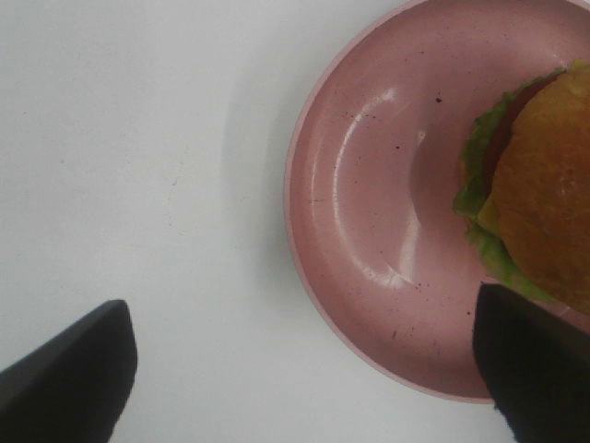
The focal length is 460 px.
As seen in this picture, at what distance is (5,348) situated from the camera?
8.0 centimetres

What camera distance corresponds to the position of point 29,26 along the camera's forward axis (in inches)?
8.88

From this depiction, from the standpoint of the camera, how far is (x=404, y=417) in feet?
0.851

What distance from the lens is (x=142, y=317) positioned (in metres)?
0.243

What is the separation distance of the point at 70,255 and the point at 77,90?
0.083 m

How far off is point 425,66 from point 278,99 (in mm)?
75

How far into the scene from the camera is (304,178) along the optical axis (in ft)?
0.743

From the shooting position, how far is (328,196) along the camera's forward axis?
22.7 centimetres

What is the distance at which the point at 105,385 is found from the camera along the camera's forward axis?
0.348ft

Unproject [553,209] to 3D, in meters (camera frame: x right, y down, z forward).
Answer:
(0.093, 0.001, 0.167)

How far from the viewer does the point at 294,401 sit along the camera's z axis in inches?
10.00

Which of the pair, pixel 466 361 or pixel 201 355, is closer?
pixel 466 361

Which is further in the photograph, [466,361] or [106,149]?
[106,149]

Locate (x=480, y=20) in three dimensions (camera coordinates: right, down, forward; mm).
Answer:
(91, -91, 228)

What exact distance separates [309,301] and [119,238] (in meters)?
0.105

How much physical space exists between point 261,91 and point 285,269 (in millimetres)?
95

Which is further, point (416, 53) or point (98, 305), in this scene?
point (416, 53)

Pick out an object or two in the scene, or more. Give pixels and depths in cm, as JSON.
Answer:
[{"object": "round pink plate", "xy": [369, 211], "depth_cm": 22.9}]
